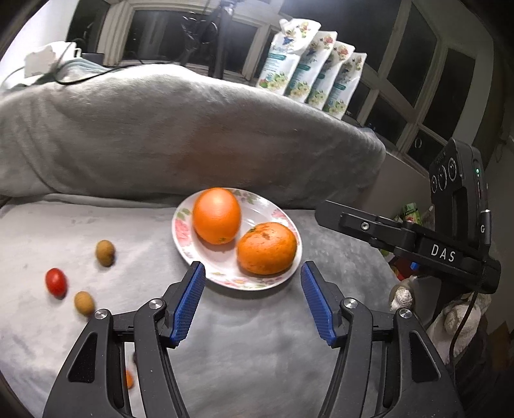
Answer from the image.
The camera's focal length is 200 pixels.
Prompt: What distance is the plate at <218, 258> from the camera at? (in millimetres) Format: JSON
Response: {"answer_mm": 252}

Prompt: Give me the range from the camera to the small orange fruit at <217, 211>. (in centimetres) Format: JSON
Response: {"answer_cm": 23.6}

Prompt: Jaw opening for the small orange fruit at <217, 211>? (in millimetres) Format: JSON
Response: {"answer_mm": 62}

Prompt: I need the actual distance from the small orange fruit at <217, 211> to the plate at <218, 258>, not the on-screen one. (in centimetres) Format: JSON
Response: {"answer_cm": 6.4}

